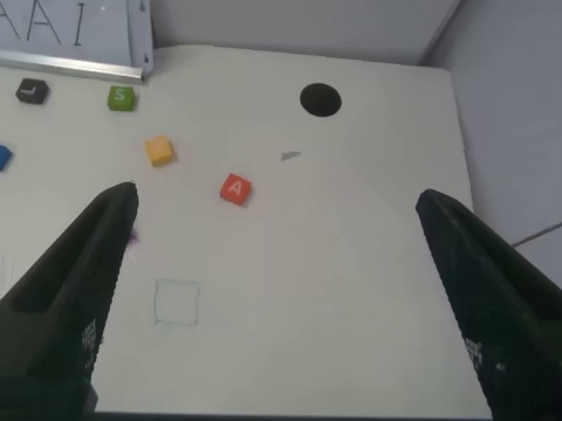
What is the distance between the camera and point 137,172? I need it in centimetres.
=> Approximately 47.0 centimetres.
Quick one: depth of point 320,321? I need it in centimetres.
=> Depth: 43.2 centimetres.
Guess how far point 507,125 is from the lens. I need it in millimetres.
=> It's about 482 millimetres away.
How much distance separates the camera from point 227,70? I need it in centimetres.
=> Depth: 54.9 centimetres.
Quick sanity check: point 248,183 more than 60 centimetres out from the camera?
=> no
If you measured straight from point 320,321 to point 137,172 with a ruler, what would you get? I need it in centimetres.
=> About 28.7 centimetres.
